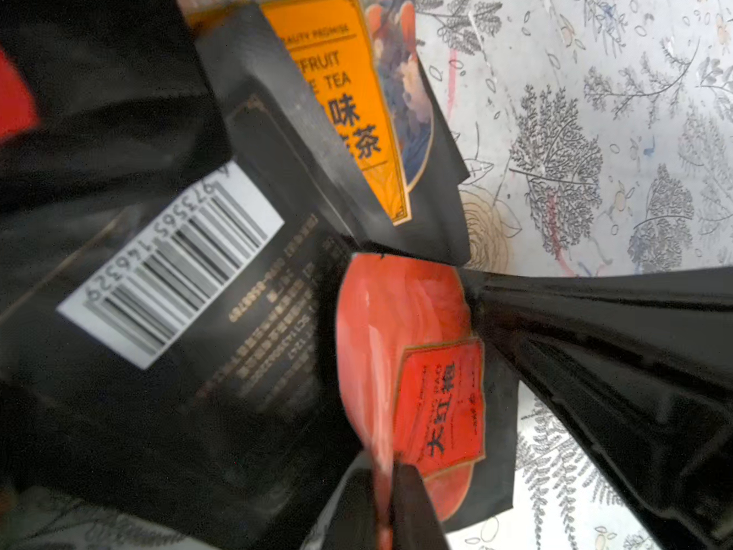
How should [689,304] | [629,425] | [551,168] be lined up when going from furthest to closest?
[551,168], [629,425], [689,304]

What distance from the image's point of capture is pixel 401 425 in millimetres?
90

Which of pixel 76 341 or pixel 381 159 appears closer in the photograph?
pixel 76 341

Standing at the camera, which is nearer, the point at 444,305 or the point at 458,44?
the point at 444,305

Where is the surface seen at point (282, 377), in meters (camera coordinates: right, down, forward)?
(-0.018, 0.020, 0.080)

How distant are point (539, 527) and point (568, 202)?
4.76 inches

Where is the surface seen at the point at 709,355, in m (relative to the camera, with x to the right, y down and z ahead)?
(0.068, 0.015, 0.072)

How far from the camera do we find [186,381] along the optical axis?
0.235ft

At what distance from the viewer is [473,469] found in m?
0.118

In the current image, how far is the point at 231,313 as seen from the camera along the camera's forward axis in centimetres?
7.3

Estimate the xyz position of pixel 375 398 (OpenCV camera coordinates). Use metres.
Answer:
(0.002, 0.025, 0.080)

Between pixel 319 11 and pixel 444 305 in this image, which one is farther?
pixel 444 305

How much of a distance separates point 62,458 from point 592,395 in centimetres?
12.6

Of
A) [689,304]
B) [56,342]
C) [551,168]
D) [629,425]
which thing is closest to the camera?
[56,342]

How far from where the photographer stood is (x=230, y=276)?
0.233ft

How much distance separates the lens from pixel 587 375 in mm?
110

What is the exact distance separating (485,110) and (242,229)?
0.097 m

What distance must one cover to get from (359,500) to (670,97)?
0.796 ft

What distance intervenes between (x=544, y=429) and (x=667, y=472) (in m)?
0.049

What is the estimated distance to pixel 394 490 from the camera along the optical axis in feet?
0.268

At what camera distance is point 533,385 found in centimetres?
11.3

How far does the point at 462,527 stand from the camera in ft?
0.395

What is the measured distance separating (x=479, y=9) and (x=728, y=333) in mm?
115
